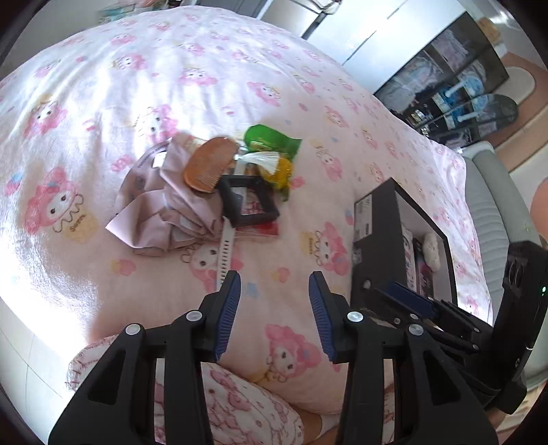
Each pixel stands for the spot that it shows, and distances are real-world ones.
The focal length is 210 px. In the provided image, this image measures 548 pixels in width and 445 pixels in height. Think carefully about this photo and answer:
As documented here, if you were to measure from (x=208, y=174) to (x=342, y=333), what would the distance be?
0.773 feet

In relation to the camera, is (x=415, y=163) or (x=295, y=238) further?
(x=415, y=163)

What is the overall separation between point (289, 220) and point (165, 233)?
0.181 metres

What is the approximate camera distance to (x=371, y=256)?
0.317 metres

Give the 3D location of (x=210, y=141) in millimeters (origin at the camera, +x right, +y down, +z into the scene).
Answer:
(-91, -121, 283)

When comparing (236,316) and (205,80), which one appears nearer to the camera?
(236,316)

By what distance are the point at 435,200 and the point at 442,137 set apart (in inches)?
57.65

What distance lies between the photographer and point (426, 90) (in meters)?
1.196

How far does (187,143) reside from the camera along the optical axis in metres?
0.265

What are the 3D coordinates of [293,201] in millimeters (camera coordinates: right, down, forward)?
(33, -35, 330)

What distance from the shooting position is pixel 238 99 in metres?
0.348

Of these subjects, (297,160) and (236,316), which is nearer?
(236,316)

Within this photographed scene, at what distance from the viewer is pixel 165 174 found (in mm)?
219

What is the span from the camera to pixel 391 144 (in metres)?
0.706

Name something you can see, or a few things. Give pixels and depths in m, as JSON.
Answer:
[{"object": "pink cloth", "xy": [164, 209], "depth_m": 0.202}, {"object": "red flat packet", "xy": [263, 229], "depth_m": 0.281}, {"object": "bedspread", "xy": [204, 86], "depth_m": 0.317}]

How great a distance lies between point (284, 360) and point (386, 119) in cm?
102.0

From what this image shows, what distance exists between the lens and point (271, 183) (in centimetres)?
29.6

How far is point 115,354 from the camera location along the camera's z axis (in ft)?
0.156
